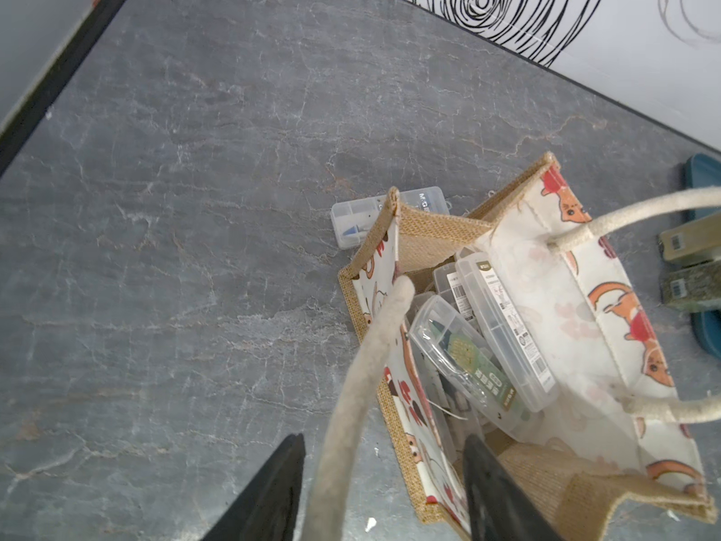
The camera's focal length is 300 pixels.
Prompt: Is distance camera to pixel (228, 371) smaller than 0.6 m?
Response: yes

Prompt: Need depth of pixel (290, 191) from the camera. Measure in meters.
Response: approximately 0.314 m

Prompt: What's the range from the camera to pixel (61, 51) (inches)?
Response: approximately 14.1 in

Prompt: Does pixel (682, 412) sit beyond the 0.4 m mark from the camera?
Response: no

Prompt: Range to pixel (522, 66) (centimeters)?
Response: approximately 42.8 cm

